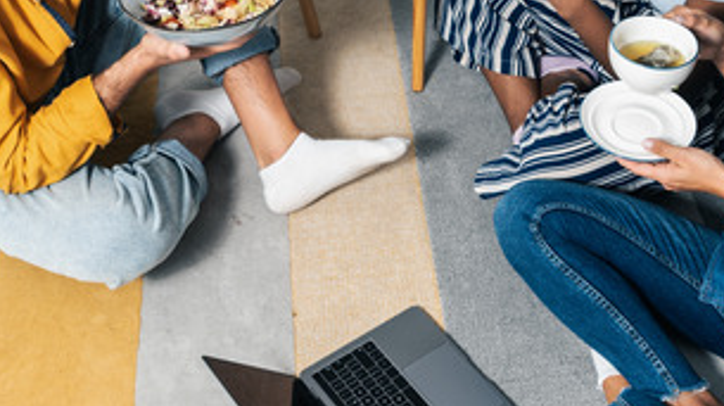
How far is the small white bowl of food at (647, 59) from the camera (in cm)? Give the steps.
Edge pixels: (608, 52), (698, 52)
Physical size ~ 12.7 cm
Size in pixels = 698 - 608 = 90 px
Focal length ~ 1120 px
Depth = focal length * physical size / size in pixels = 1120 * 12.7 / 90 = 158.0 cm
